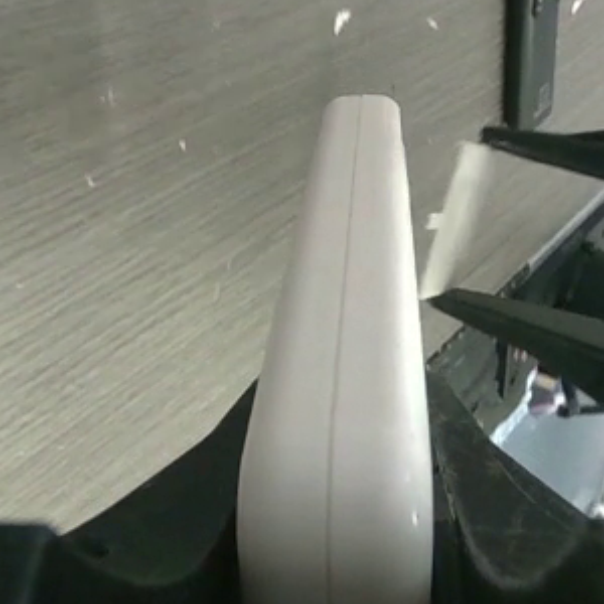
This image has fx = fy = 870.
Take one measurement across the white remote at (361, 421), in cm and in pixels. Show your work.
Actual span ≈ 1.6 cm
Edges: (250, 421), (427, 421)
Apparent span = 427 - 250 = 177 px
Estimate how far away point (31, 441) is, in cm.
24.1
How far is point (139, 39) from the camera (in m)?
0.232
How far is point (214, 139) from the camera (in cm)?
26.8
